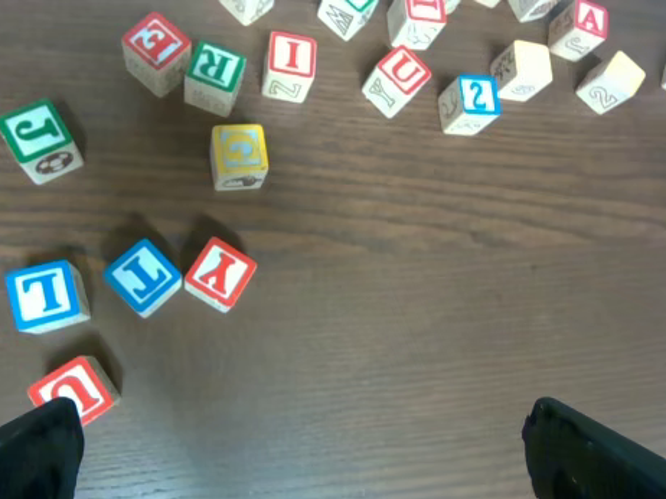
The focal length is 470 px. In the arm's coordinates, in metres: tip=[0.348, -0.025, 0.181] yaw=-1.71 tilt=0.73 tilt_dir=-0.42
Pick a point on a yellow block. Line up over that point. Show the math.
Yellow block: pixel (240, 144)
Going straight down, the gripper lands at: (218, 392)
Offset right in the image ≈ 0.003 m
Offset up in the image ≈ 0.141 m
Image right, in the arm's axes = (cos(yaw), sin(yaw)) = (cos(-1.71), sin(-1.71)) = (-0.139, -0.990)
Image up, in the arm's axes = (-sin(yaw), cos(yaw)) = (0.990, -0.139)
Move = offset right · image right + offset up · image up = 0.003 · (-0.139, -0.990) + 0.141 · (0.990, -0.139) = (0.139, -0.023) m
Target = tip + move = (0.348, -0.025) + (0.139, -0.023) = (0.487, -0.048) m
Distance to move = √(0.139² + (-0.023)²) = 0.141 m
Already lined up (within 0.02 m)? 0.141 ≥ 0.02, so no
